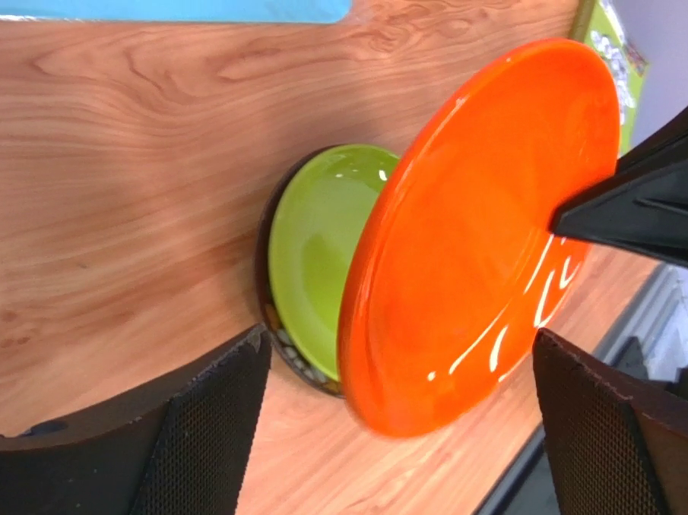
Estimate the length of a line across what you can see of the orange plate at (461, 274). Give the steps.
True size ≈ 14.7 cm
Opposite edges: (373, 429), (579, 44)
Apparent size = sqrt((579 - 373)^2 + (429 - 44)^2) = 437 px
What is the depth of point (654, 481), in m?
0.077
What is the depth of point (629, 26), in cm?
66.2
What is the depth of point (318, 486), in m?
0.298
